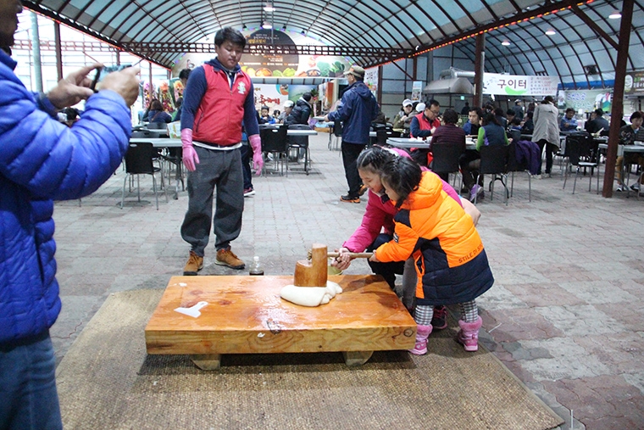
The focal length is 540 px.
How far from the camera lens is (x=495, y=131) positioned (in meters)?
8.27

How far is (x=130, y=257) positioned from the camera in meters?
5.05

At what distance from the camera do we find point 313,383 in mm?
2797

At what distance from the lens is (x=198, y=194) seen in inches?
169

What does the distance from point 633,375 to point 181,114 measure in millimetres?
3532

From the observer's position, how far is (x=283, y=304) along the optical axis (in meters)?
3.05

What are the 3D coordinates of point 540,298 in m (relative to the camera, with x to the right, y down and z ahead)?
(1.70, 0.65, 4.18)

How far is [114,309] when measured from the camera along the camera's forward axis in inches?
146

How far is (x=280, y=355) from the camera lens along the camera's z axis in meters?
3.09

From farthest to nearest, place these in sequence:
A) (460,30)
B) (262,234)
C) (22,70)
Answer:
(22,70), (460,30), (262,234)

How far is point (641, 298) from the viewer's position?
4.25m

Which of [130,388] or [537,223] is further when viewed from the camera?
[537,223]

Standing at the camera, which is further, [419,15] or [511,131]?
[419,15]

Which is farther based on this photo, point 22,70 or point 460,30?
point 22,70

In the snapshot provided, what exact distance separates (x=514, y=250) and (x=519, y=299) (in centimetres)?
150

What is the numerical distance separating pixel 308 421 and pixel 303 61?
1382 inches

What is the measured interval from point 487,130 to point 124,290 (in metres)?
6.11

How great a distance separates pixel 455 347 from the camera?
3283 millimetres

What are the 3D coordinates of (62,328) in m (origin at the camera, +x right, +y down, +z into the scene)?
(-1.68, 0.73, 3.46)

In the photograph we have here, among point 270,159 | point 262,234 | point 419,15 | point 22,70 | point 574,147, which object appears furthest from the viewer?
point 22,70

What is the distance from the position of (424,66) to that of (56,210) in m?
28.7

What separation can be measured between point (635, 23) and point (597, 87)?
14.6 ft

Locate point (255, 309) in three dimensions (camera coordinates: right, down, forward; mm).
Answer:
(-366, 522, 2945)
